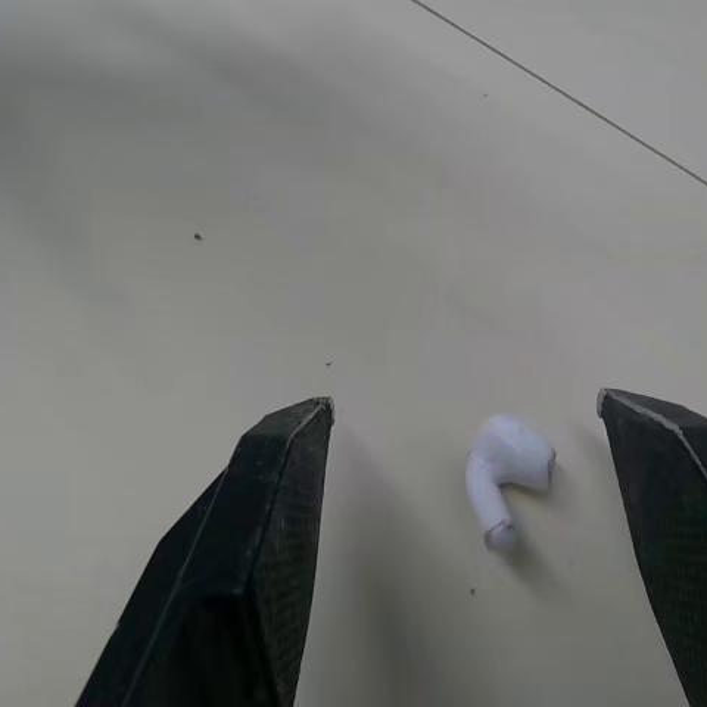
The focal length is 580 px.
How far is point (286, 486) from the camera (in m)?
0.07
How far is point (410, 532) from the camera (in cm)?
10.5
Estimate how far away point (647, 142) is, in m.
0.19
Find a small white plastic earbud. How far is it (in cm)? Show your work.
Pixel: (505, 476)
Endpoints: (479, 520), (533, 428)
Apparent size = sqrt((533 - 479)^2 + (520 - 428)^2) = 107 px
Real size ≈ 2.1 cm
Depth = focal length * real size / apparent size = 580 * 2.1 / 107 = 11.4 cm
